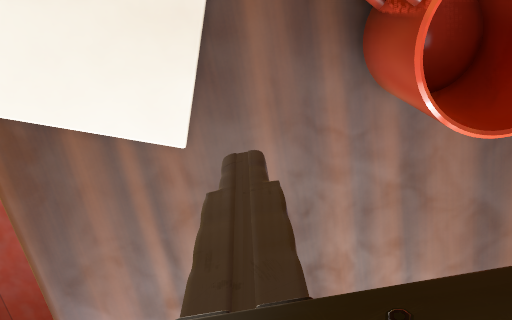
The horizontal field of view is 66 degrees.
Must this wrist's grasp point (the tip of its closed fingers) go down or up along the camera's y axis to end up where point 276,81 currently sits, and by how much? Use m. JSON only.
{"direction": "up", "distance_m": 0.063}

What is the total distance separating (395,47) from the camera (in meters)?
0.21

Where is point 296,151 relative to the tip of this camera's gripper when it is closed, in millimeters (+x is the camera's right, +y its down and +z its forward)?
(36, -13, 92)

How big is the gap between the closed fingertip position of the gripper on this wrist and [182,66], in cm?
10.5

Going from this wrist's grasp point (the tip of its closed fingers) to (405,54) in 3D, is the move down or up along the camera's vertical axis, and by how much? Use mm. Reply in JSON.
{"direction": "up", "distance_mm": 59}

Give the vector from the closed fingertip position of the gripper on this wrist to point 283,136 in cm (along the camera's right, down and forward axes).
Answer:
(2.6, -2.5, 8.8)

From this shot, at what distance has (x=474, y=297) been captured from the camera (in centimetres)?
7.0

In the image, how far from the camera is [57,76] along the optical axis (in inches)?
10.64

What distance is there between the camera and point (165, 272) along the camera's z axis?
333 millimetres

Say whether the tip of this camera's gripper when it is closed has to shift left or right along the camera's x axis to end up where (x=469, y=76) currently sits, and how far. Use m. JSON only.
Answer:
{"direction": "right", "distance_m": 0.152}

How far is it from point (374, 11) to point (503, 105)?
9.6cm

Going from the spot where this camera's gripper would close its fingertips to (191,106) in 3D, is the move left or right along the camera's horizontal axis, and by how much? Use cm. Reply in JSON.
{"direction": "left", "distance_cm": 4.1}

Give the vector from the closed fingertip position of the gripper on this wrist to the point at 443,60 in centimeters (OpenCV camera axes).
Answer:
(13.6, -7.6, 6.7)

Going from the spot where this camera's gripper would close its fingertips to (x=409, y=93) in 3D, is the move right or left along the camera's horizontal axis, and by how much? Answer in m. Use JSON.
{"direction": "right", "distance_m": 0.087}

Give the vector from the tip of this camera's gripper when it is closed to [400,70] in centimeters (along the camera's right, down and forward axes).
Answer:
(8.1, -5.4, 0.0)

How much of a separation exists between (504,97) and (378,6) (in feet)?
0.30

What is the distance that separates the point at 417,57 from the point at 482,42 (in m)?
0.12

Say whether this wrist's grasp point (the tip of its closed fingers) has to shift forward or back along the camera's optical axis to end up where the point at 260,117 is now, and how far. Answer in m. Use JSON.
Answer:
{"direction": "forward", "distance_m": 0.082}

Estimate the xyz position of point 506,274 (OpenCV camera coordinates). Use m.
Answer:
(0.047, 0.021, 0.074)

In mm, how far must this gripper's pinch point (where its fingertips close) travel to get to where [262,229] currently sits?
85
